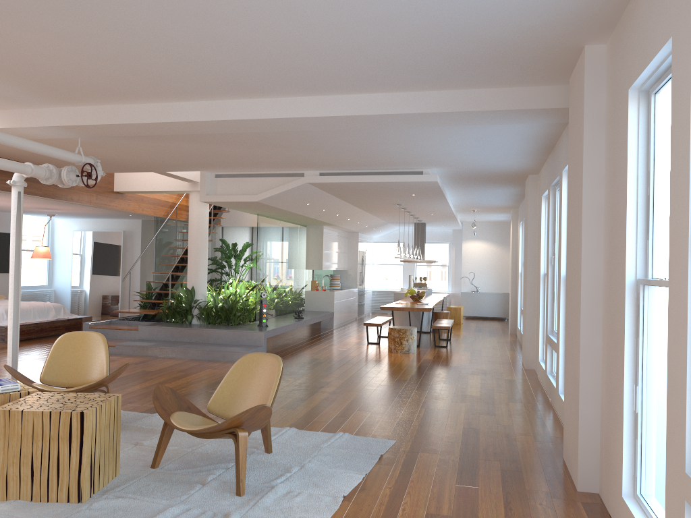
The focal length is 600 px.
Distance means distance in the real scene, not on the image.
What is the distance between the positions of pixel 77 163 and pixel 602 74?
500cm

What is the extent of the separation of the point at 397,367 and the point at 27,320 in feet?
22.0

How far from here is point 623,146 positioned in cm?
323

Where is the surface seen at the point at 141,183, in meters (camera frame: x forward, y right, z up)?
(10.13, -3.46, 1.27)

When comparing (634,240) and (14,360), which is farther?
(14,360)

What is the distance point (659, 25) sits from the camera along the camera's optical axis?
2.59 metres

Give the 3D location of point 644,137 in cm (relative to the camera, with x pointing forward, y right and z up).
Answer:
(311, 155, 63)

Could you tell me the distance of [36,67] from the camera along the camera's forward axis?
443cm

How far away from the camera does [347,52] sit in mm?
3993

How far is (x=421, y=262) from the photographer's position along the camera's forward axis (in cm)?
1497

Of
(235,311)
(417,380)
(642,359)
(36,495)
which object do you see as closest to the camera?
(642,359)

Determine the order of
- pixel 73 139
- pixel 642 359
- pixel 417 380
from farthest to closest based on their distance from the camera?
pixel 417 380 → pixel 73 139 → pixel 642 359

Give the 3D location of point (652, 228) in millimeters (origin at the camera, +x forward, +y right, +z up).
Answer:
(3058, 1571, 157)

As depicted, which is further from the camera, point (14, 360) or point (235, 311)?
point (235, 311)

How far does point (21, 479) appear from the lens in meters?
3.38

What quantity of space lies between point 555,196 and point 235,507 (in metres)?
5.00

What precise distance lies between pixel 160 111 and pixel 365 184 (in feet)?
11.8

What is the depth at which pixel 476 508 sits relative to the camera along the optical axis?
3427mm

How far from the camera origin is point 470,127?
5.64 metres

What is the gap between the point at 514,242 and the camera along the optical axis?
510 inches

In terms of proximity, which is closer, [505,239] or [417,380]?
[417,380]

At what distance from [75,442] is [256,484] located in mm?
1085

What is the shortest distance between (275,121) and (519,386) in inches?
166
